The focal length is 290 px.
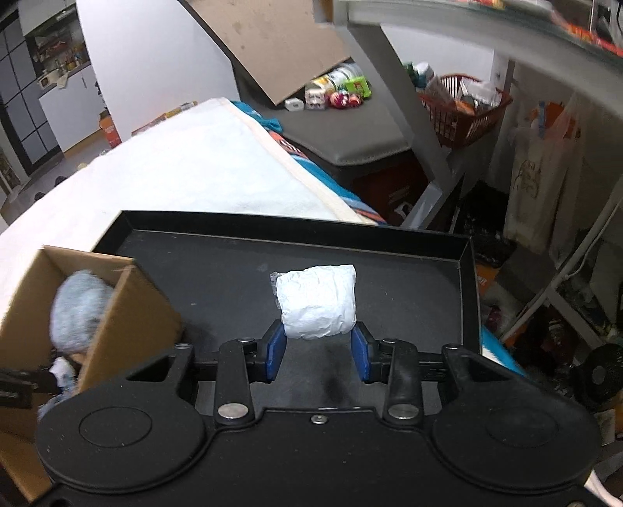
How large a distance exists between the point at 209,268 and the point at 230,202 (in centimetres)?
10.1

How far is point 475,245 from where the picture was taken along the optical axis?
1.713ft

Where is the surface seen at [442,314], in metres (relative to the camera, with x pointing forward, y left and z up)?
(0.222, -0.103, -0.047)

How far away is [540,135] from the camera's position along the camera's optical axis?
1.088 feet

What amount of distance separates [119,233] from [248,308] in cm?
22.2

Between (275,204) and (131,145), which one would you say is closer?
(275,204)

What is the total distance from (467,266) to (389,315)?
0.270ft

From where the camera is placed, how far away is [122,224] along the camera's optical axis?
0.314 m

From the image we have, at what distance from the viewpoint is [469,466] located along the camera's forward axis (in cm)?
3.6

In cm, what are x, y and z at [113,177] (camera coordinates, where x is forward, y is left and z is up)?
(45.0, 40.3, 15.9)

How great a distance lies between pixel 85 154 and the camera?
1643 mm

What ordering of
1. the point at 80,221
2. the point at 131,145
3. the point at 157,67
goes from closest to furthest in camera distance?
1. the point at 80,221
2. the point at 131,145
3. the point at 157,67

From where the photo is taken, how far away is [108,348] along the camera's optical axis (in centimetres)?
13.8

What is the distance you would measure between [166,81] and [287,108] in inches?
41.57

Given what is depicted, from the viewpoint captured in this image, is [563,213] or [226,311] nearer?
[226,311]

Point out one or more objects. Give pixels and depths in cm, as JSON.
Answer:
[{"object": "worktop", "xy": [175, 172], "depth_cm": 41.5}]

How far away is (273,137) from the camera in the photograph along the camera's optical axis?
1.408ft

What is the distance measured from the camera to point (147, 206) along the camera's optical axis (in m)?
0.367
